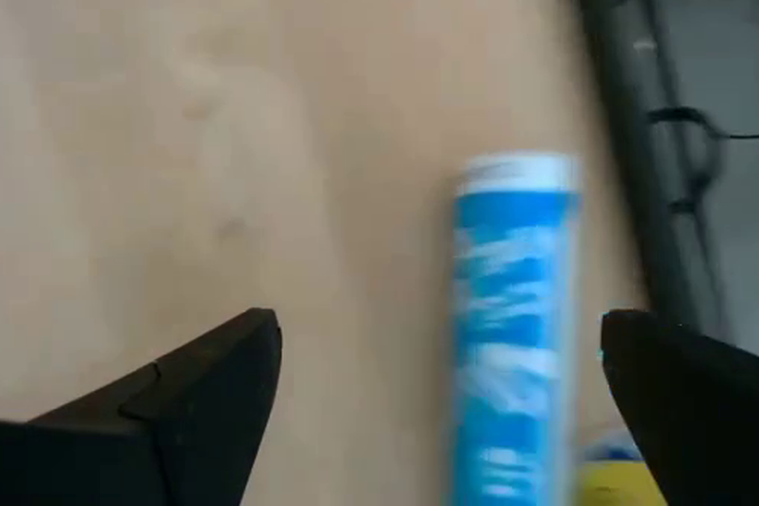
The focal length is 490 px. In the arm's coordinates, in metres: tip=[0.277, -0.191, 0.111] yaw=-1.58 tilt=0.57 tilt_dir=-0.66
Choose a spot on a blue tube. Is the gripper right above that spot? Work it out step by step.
Blue tube: pixel (517, 205)
Where the gripper would land: (325, 300)
Offset right in the picture ~ 0.067 m
Offset up in the picture ~ 0.039 m
Picture right, in the arm's axes = (cos(yaw), sin(yaw)) = (cos(-1.58), sin(-1.58)) = (-0.009, -1.000)
Picture up, in the arm's axes = (-sin(yaw), cos(yaw)) = (1.000, -0.009)
Move = offset right * picture right + offset up * picture up = 0.067 * (-0.009, -1.000) + 0.039 * (1.000, -0.009) = (0.038, -0.067) m
Goal = tip + move = (0.277, -0.191) + (0.038, -0.067) = (0.315, -0.258) m
Distance to move = sqrt(0.038**2 + (-0.067)**2) = 0.077 m
Lined up (within 0.02 m)? 0.077 >= 0.02, so no
